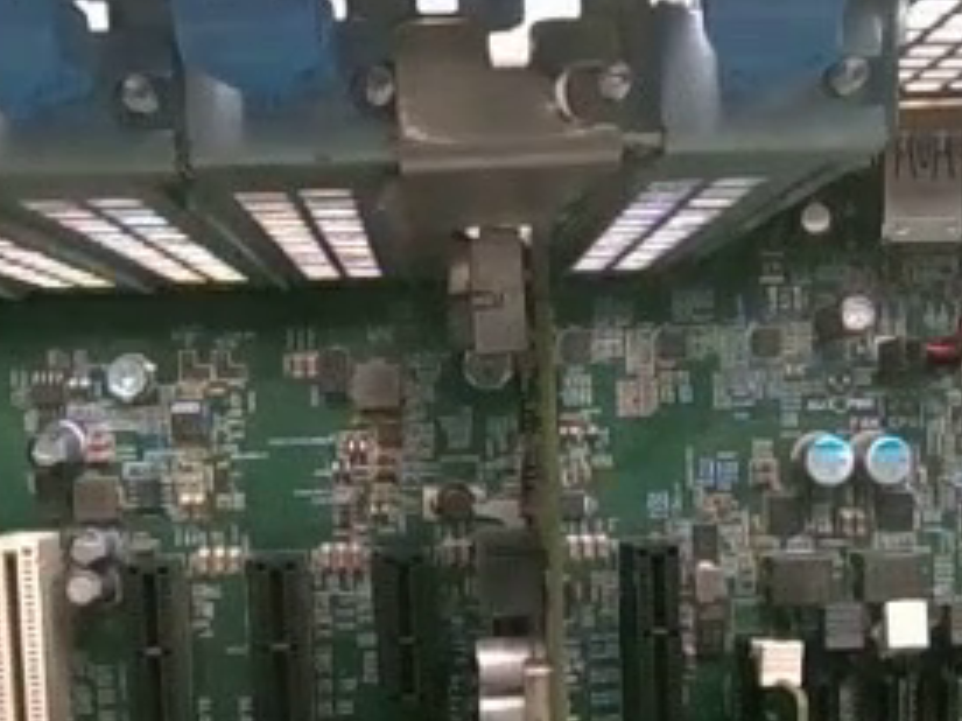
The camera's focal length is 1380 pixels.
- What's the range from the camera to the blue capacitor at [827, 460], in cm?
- 22.6 cm, roughly.
